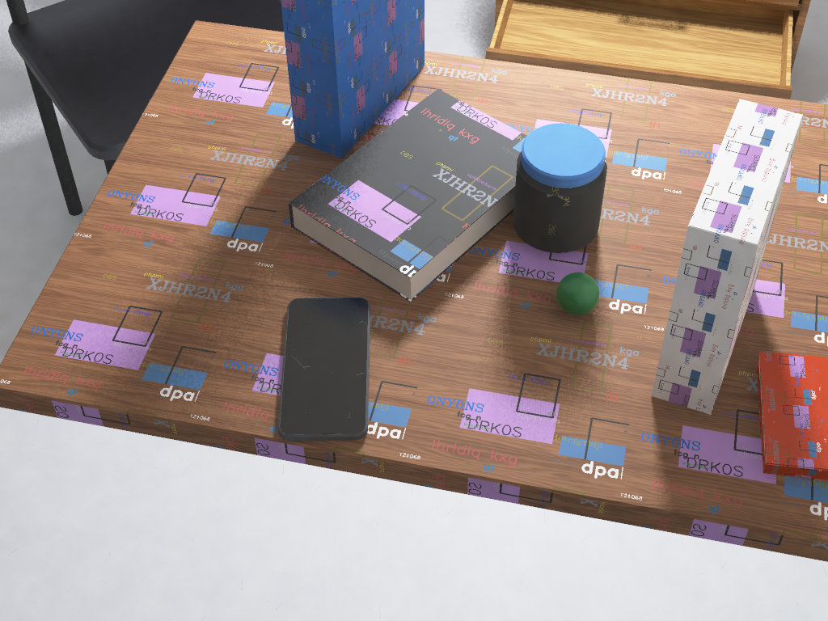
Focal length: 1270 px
How far back from the lens is the box at 724,254?
A. 96.0 centimetres
B. 61.9 centimetres
A
quick q: the point at 618,217 farther from cam than the point at 337,416?
A. No
B. Yes
B
What depth does the camera see the book at 415,194 at?
A. 334.2 centimetres
B. 123.5 centimetres
C. 549.8 centimetres
D. 203.2 centimetres
B
What distance is the jar at 559,187 from the camera at?
A. 28.9 centimetres
B. 58.0 centimetres
C. 116.4 centimetres
D. 233.5 centimetres
C
If you measured straight from the jar at 559,187 to the ball at 577,293 with a ruler, what would you get?
A. 2.3 centimetres
B. 4.8 centimetres
C. 10.0 centimetres
D. 20.8 centimetres
C
